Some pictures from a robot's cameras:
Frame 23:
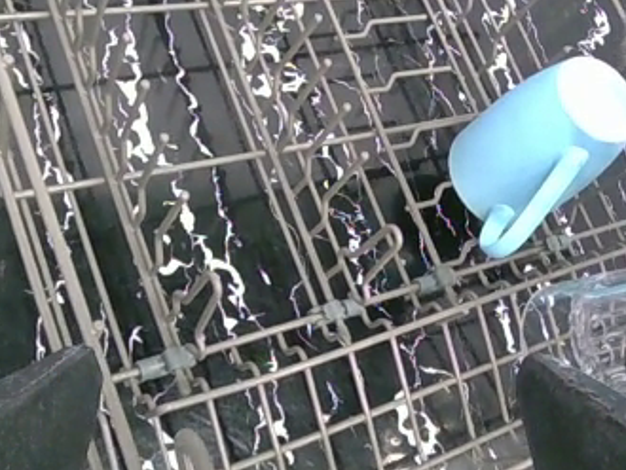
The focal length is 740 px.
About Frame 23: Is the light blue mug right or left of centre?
Right
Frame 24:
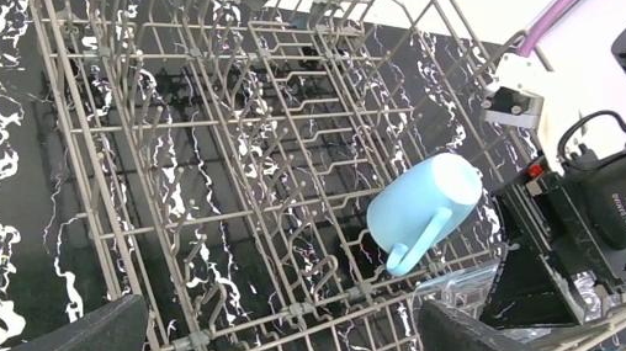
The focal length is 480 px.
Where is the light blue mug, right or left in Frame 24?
Right
